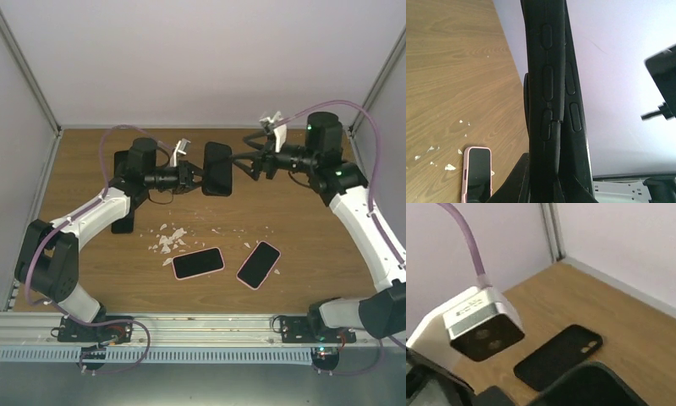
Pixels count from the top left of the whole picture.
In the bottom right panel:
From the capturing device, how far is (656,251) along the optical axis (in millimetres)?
673

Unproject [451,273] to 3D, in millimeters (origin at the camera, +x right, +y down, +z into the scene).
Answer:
(-199, -68, 834)

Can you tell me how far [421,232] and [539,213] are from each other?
28.6cm

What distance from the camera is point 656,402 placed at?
538 millimetres

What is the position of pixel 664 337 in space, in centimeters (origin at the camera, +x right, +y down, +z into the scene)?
(19.6, 5.4, 64.0)

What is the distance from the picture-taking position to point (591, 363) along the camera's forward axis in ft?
0.71

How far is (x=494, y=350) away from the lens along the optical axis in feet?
0.83

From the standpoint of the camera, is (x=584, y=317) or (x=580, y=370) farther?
(x=584, y=317)

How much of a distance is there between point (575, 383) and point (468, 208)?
0.66 m

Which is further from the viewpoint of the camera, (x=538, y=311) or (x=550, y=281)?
(x=550, y=281)

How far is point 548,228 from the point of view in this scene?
0.92 m

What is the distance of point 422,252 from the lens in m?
0.78

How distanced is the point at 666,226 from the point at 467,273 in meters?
0.43

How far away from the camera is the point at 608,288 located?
0.78 m

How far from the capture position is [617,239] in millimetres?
744

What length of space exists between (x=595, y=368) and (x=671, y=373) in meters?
0.40

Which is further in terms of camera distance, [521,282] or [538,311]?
[521,282]

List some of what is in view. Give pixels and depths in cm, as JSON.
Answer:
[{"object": "loose black case", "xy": [558, 355], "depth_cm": 64.7}]
